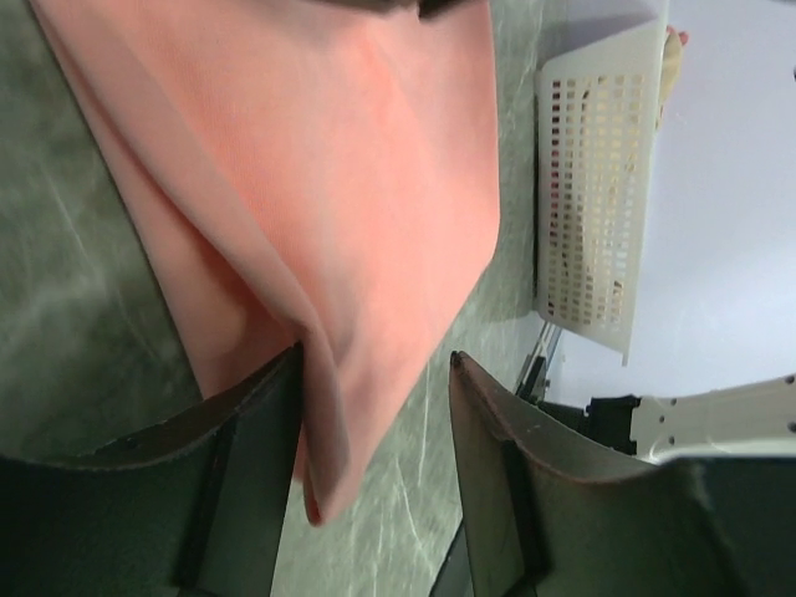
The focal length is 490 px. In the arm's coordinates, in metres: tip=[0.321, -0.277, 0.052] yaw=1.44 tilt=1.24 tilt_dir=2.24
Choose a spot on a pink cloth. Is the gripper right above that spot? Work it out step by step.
Pink cloth: at (300, 148)
Spot straight below the gripper: (327, 352)
Gap right in the image ≈ -0.004 m
Gap up in the image ≈ 0.063 m
Image right, in the arm's axes = (cos(yaw), sin(yaw)) = (cos(1.44), sin(1.44)) = (0.130, 0.991)
Image up, in the arm's axes = (-sin(yaw), cos(yaw)) = (-0.991, 0.130)
Move = gap right × image right + gap up × image up = -0.004 × (0.130, 0.991) + 0.063 × (-0.991, 0.130) = (-0.063, 0.004) m
Goal = tip + move = (0.321, -0.277) + (-0.063, 0.004) = (0.258, -0.273) m
Length of the move = √((-0.063)² + 0.004²) = 0.063 m
Lined up (within 0.02 m)? 0.063 ≥ 0.02, so no
